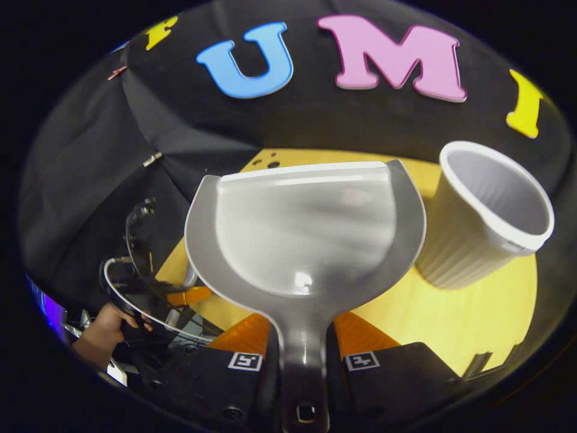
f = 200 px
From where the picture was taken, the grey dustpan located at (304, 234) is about 0.160 m away.
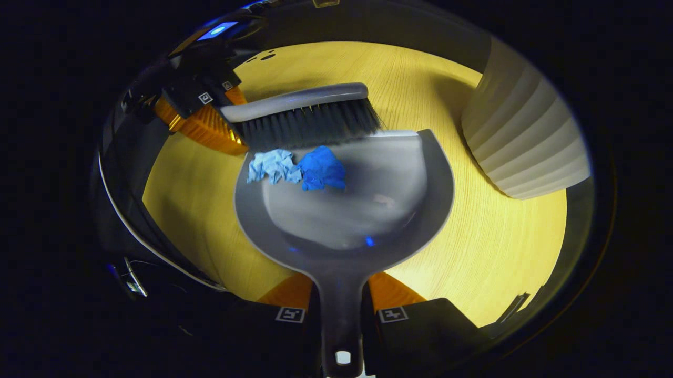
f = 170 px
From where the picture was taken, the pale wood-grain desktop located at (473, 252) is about 0.125 m away.
